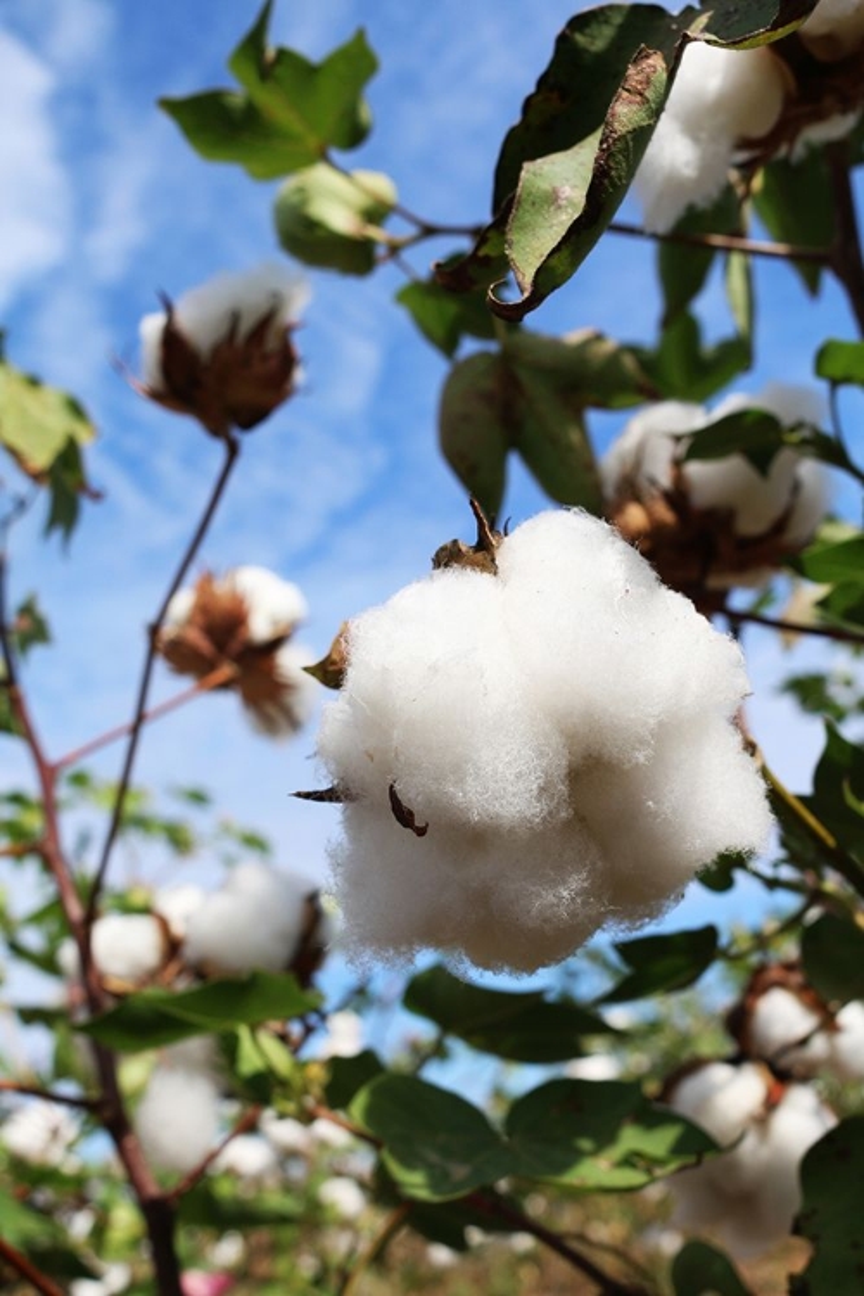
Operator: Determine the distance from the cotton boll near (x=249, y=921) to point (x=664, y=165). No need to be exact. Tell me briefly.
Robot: Best guess: 32 cm.
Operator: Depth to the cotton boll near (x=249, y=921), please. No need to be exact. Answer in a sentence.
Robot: The camera is 68 cm from the cotton boll near (x=249, y=921).
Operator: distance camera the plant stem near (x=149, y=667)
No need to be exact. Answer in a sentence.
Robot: The depth is 65 cm.
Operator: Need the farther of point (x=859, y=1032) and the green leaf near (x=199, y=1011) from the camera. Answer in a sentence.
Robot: That's point (x=859, y=1032).
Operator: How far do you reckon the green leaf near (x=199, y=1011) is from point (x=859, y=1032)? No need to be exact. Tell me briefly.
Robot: Estimated: 26 cm.
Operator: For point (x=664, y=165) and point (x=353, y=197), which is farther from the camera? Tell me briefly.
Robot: Looks like point (x=353, y=197).
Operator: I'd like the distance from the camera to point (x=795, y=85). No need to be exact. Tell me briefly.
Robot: 49 cm.
